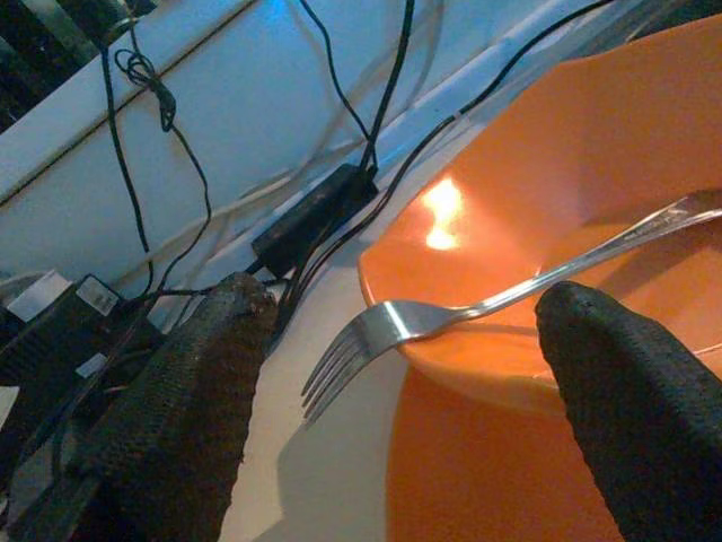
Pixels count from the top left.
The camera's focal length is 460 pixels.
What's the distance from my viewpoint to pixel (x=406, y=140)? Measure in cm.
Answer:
46.8 cm.
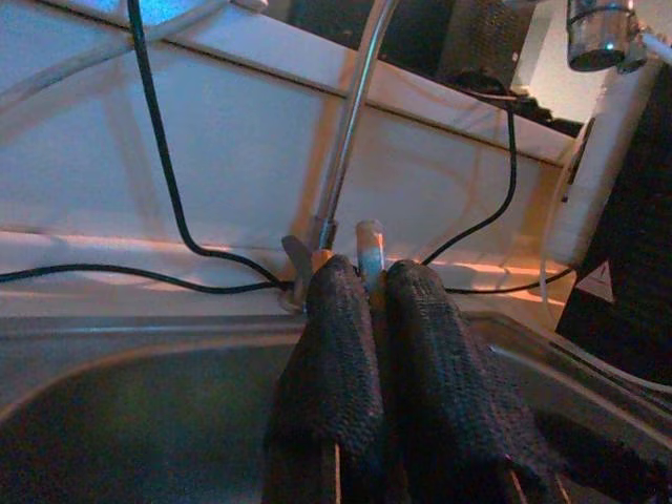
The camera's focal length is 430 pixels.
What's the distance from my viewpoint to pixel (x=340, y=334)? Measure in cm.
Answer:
6.6 cm.
